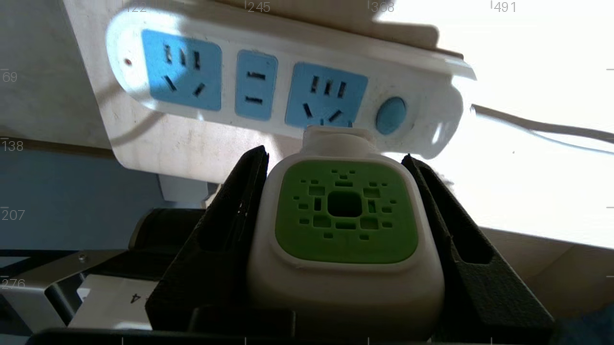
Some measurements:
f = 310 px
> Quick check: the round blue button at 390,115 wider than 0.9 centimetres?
yes
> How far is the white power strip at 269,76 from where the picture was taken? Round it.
16 centimetres
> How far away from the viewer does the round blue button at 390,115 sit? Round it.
17 centimetres
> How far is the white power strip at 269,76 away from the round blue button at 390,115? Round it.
7 centimetres
